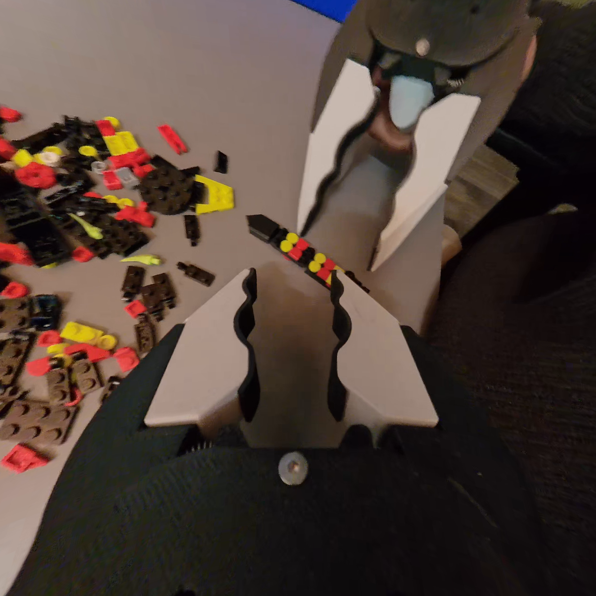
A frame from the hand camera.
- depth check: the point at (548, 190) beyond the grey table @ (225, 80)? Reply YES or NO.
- YES.
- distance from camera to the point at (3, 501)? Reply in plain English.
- I'd say 0.104 metres.
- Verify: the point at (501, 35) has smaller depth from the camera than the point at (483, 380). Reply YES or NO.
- YES.
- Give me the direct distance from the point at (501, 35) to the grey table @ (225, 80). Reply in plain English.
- I'd say 0.197 metres.
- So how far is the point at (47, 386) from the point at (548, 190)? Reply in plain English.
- Roughly 0.459 metres.
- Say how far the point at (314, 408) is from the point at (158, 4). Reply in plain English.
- Around 0.357 metres.
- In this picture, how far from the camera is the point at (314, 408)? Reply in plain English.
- 0.154 metres or so.
